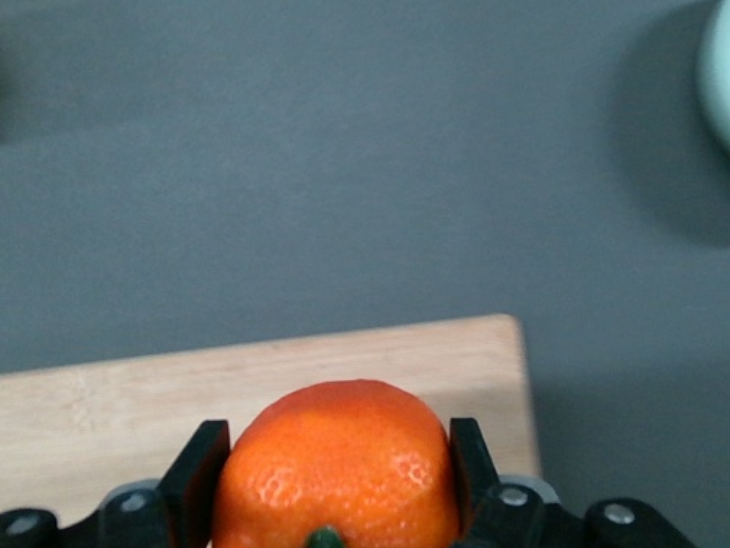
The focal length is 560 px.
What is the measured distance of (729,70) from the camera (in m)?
0.252

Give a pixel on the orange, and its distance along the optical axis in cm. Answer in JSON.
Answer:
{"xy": [336, 482], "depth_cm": 12.6}

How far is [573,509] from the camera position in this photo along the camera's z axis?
1.012 ft

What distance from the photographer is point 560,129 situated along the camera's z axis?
0.304 m

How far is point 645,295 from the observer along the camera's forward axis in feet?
0.997

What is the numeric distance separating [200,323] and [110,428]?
0.074 metres

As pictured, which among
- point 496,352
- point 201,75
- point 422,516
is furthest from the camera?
point 201,75

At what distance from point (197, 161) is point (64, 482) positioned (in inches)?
7.54

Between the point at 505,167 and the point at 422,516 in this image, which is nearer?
the point at 422,516

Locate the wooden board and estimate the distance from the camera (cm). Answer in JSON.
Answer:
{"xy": [68, 402], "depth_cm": 31.1}

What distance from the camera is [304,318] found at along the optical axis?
31.5 centimetres

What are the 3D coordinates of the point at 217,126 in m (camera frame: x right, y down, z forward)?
(-0.083, -0.083, 0.315)

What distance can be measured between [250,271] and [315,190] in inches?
2.29

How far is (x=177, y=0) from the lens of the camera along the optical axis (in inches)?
12.39

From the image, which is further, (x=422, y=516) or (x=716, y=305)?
(x=716, y=305)

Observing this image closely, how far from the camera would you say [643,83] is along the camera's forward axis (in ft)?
0.987

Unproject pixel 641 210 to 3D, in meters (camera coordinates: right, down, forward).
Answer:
(0.152, -0.035, 0.303)

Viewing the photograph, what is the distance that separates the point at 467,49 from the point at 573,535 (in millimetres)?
264

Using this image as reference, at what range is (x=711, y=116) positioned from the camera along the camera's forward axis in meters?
0.280
